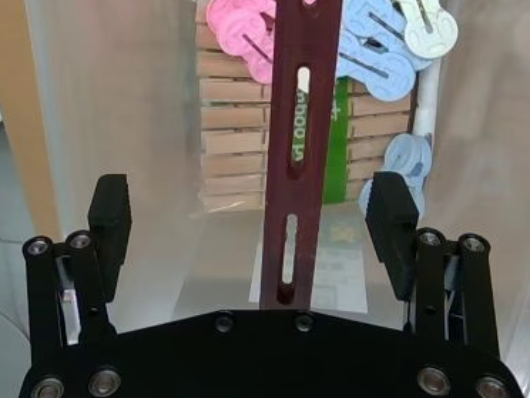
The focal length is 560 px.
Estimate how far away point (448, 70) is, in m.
0.320
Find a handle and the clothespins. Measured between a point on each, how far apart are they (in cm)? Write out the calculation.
Handle: at (302, 47), depth: about 15.1 cm
Clothespins: at (250, 10), depth: about 26.0 cm
Difference across the image: about 3.4 cm
Depth difference = 26.0 - 15.1 = 10.9 cm
Total distance = sqrt(difference across the image^2 + depth difference^2) = sqrt(3.4^2 + 10.9^2) = 11.4 cm
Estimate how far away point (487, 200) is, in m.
0.350
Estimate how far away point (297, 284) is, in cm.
18.9
